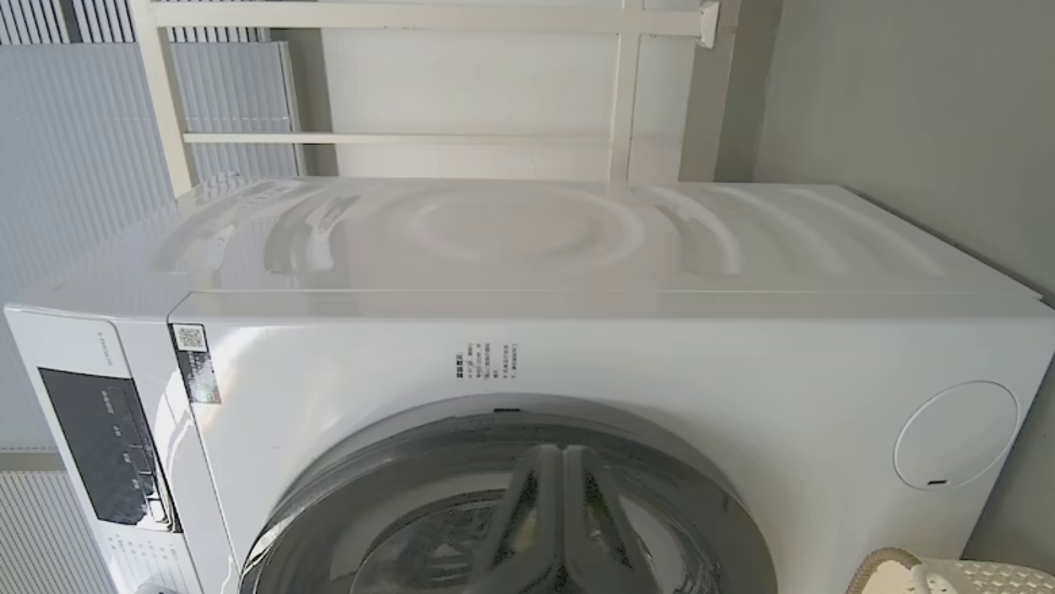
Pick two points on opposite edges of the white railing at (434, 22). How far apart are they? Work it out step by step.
Actual span ≈ 90.0 cm
Edges: (134, 32), (716, 14)
Apparent span = √((716 - 134)² + (32 - 14)²) = 582 px
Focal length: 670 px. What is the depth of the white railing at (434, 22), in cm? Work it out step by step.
Distance = focal length · actual span / apparent span = 670 · 90.0 / 582 = 103.6 cm
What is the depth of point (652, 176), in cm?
122.0
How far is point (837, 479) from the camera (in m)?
0.540
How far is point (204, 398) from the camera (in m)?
0.474
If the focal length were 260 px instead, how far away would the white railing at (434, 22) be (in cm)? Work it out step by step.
Distance = focal length · actual span / apparent span = 260 · 90.0 / 582 = 40.2 cm
